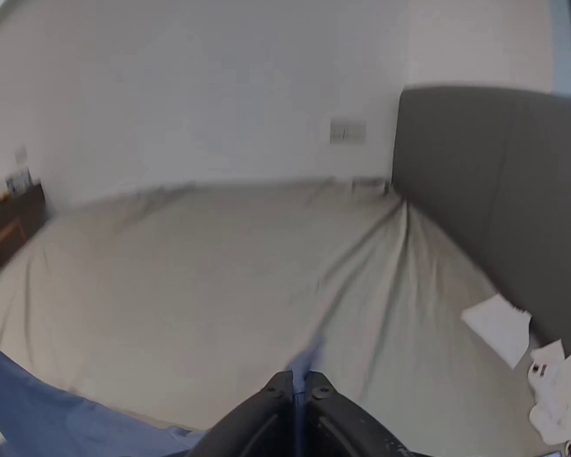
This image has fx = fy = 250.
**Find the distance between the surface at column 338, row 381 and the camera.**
33.5 cm

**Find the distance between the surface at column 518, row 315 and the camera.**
36.9 cm

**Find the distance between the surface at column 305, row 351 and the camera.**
39.1 cm

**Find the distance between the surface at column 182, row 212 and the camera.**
98.4 cm

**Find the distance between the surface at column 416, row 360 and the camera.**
34.9 cm

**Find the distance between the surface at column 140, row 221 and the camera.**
93.3 cm

